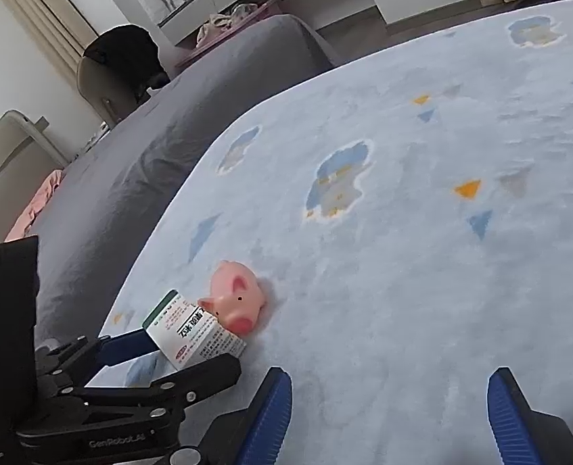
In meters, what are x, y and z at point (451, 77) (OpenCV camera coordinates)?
(0.134, -0.139, 0.323)

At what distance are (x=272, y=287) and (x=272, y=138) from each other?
0.226 meters

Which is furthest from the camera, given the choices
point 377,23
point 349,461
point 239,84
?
point 377,23

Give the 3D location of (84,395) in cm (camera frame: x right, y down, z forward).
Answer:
(-10.7, 7.5, 18.1)

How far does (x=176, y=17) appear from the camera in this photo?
2.492 m

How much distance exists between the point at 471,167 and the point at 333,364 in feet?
0.462

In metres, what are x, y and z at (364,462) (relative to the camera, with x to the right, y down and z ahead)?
(0.028, 0.093, 0.148)

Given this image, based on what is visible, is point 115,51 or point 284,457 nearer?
point 284,457

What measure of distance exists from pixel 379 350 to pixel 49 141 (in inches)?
114.61

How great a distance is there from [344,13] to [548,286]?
2.761 m

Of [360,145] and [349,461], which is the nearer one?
[349,461]

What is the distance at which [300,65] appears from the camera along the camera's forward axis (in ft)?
3.730

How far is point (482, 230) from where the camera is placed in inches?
7.56

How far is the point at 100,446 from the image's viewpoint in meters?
0.154

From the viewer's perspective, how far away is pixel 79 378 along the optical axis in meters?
0.228

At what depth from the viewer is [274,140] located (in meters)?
0.438

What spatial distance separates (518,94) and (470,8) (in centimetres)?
180.6

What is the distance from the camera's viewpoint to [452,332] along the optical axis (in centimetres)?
16.5

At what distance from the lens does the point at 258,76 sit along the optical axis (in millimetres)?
1024

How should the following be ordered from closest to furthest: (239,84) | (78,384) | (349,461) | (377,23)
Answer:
(349,461) → (78,384) → (239,84) → (377,23)

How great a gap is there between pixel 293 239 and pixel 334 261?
51 mm

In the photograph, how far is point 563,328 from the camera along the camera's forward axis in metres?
0.132

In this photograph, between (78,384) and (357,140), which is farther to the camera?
(357,140)
